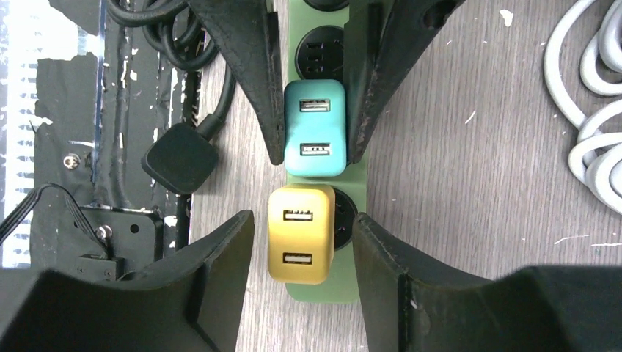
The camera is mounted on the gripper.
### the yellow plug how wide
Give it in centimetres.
2.7 cm

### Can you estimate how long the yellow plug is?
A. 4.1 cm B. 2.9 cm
A

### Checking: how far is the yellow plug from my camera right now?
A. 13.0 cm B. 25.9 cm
A

